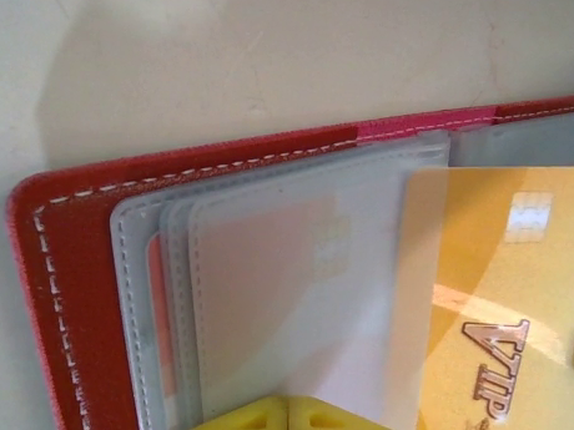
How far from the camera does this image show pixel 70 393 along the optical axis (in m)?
0.07

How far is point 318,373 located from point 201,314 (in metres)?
0.03

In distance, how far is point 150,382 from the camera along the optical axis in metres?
0.07

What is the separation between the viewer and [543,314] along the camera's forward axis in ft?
0.35

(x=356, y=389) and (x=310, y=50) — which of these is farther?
(x=356, y=389)

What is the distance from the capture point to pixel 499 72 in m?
0.11

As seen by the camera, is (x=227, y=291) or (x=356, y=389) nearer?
(x=227, y=291)

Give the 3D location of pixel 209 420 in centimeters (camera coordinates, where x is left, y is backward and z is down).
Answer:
(1.3, -8.1, 3.5)

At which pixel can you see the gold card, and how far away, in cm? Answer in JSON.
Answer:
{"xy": [504, 315], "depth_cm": 10.7}

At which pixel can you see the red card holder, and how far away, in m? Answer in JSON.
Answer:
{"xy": [49, 303], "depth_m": 0.063}

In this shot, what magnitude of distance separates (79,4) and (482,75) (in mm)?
85

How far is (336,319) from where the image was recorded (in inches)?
3.65

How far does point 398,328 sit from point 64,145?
2.96 inches

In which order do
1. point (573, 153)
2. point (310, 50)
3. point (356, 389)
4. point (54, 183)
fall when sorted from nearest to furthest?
point (54, 183), point (310, 50), point (356, 389), point (573, 153)

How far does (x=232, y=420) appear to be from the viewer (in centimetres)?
7.9

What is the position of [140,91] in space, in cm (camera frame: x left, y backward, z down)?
(2.0, -6.7, -1.7)

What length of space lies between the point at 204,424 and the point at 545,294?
7.6 cm

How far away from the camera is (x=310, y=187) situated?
8.0 centimetres

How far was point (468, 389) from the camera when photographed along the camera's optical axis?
113 millimetres
